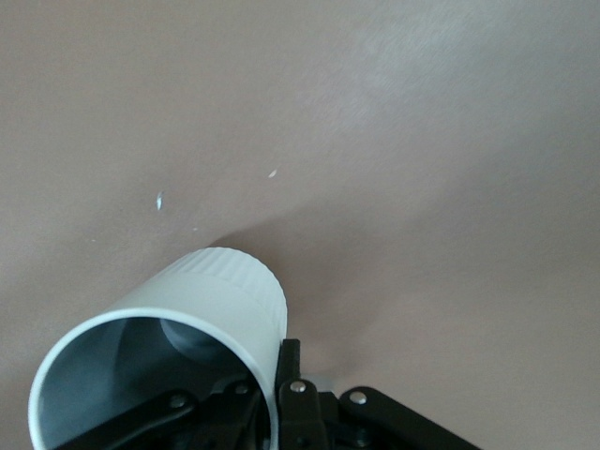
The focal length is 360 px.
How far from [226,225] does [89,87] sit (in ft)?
0.36

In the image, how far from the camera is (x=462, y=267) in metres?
0.21

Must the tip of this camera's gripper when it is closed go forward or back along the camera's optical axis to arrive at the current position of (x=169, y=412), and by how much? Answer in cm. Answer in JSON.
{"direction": "back", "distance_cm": 6.0}

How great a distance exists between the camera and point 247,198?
0.21 m

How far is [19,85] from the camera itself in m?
0.20

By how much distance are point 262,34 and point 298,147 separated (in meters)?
0.06

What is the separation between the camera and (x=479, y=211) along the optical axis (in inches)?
8.12

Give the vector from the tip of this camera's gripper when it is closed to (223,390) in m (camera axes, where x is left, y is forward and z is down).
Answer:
(0.015, -0.046, -0.006)

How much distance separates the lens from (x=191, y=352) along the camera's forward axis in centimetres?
20.0

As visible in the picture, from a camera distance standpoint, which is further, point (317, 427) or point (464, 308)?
point (464, 308)

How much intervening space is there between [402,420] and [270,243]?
0.428ft

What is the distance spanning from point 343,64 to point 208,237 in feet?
0.41

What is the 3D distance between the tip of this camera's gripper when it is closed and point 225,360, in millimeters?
50

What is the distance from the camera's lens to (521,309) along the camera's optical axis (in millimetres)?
213

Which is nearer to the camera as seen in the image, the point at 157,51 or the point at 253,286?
the point at 253,286

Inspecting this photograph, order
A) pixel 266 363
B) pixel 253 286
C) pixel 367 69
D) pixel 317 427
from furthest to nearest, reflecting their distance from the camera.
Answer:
1. pixel 367 69
2. pixel 253 286
3. pixel 266 363
4. pixel 317 427

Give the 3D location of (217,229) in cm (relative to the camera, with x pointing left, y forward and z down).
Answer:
(4.9, 21.2, 0.2)

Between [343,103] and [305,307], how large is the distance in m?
0.12

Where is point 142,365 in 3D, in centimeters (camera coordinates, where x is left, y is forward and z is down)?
(7.7, 17.4, 6.7)

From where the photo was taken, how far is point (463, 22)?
0.634 ft

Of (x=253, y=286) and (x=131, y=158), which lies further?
(x=131, y=158)

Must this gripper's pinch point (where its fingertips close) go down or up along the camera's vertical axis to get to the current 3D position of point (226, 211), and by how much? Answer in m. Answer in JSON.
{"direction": "up", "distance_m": 0.068}

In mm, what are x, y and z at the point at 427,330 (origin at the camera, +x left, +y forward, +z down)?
(-75, 216, 62)

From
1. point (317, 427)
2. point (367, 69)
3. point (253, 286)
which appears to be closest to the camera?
point (317, 427)

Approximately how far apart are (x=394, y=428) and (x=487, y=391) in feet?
0.53

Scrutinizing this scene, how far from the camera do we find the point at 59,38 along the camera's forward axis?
0.20 metres

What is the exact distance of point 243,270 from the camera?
0.17 metres
